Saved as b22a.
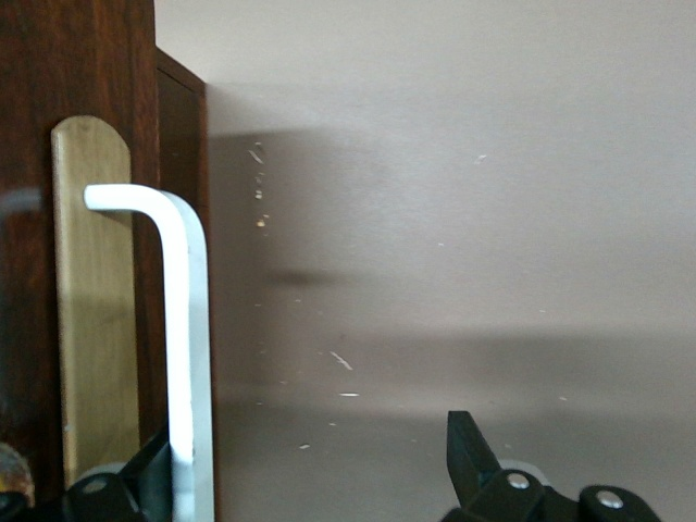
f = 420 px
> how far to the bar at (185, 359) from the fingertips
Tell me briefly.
roughly 0.070 metres
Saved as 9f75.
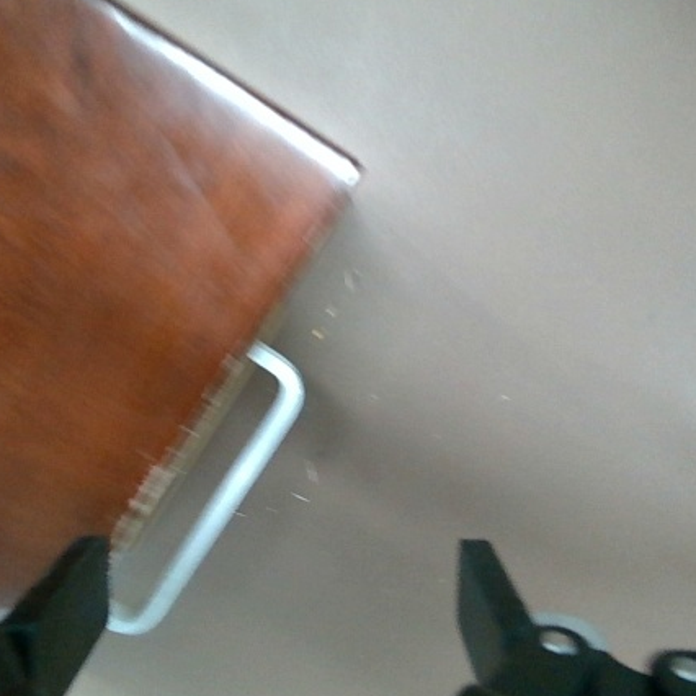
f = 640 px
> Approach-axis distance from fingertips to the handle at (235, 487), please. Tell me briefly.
I'd say 0.178 metres.
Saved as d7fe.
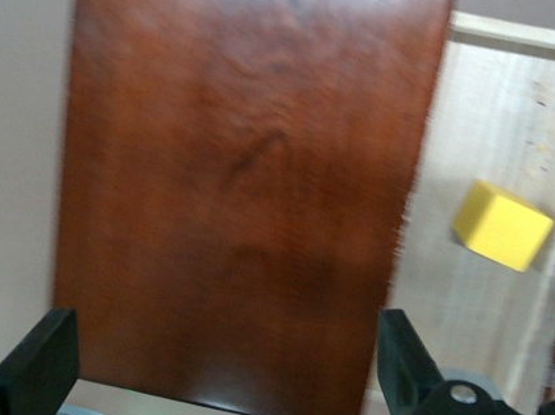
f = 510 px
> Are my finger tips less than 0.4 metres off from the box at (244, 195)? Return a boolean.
true
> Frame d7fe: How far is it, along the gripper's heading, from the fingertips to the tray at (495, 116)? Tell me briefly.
0.268 metres along the approach axis.
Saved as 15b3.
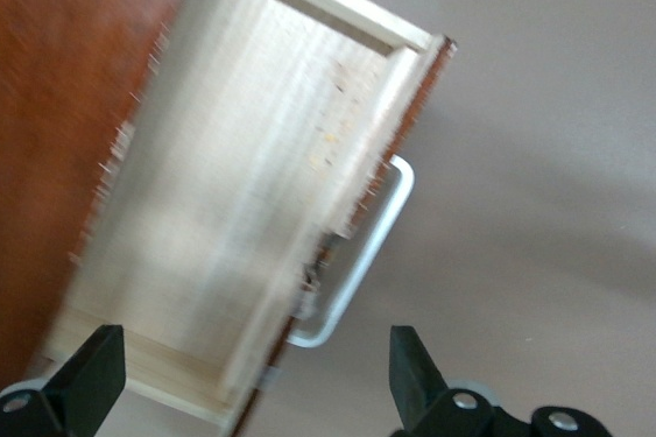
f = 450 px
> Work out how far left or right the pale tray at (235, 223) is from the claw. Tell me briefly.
0.031 metres to the left, approximately.
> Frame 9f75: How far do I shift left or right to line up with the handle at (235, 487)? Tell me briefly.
Estimate: 0.038 metres to the left.
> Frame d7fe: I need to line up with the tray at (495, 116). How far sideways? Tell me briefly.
That's 0.205 metres to the right.
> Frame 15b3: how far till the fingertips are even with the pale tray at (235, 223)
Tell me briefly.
It's 0.200 metres.
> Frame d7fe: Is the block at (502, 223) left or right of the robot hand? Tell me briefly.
Right, no doubt.
